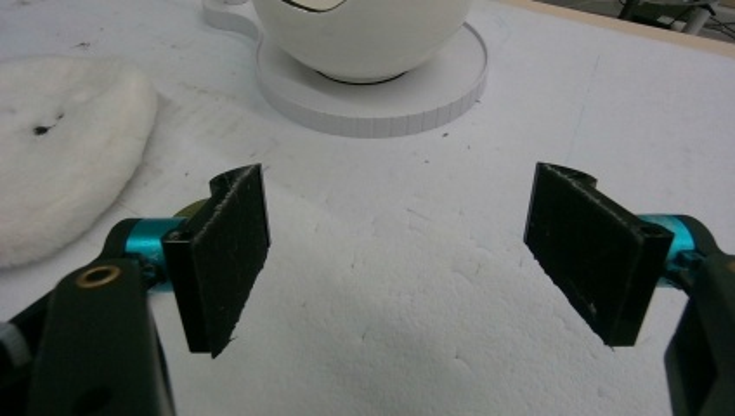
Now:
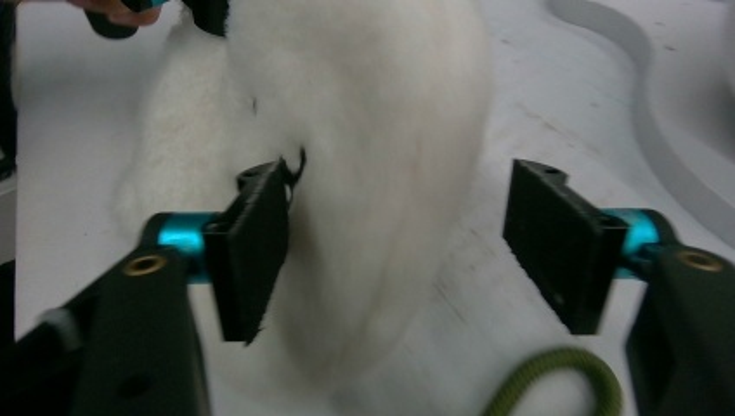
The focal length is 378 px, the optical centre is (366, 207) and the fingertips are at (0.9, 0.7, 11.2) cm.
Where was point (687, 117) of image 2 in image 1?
[278, 68]
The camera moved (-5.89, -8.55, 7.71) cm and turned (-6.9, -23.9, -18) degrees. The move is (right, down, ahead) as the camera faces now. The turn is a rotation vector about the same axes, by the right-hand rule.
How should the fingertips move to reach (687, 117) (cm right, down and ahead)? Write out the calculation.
In image 1: (278, 68)
Lens distortion: small
With the camera's turn undone = (278, 68) rotated by (6.9, 23.9, 18) degrees = (494, 15)
Disparity in x = 494 − 687 = -193 px
Pixels from centre = 494 − 366 = 128 px
Depth = (focal length × move right − pixels from centre × move ahead) ÷ disparity = (378 × (-5.89) − 128 × 7.71) ÷ (-193) = (-2226.42 − 986.88) ÷ (-193) = -3213.3 ÷ (-193) = 16.6 cm
Right of the camera = (x − centre x) × depth ÷ focal length = (687 − 366) × 16.6 ÷ 378 = 14.1 cm
Down from the camera = (y − centre y) × depth ÷ focal length = (117 − 207) × 16.6 ÷ 378 = -4.0 cm
Offset = (right, down, depth) − fingertips = (14.1, -4.0, 16.6) − (0.9, 0.7, 11.2) = (13.2, -4.7, 5.4) cm
Would the fingertips close on that exact spot? no
